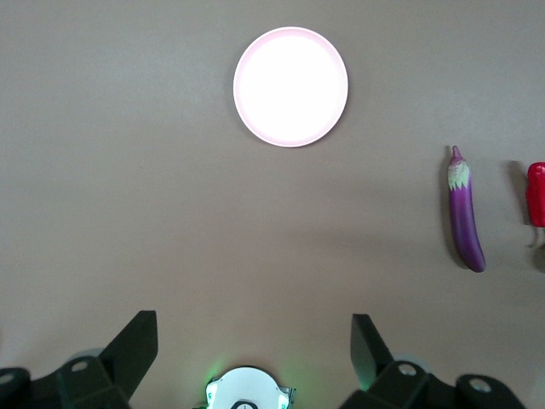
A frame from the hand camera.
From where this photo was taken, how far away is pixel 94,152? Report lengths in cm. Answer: 63 cm
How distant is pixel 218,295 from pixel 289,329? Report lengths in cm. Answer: 17 cm
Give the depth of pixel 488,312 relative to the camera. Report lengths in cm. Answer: 68 cm
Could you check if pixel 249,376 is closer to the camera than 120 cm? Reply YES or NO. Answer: YES
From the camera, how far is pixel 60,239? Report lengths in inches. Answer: 27 in
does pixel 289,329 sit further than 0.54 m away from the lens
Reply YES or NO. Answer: YES
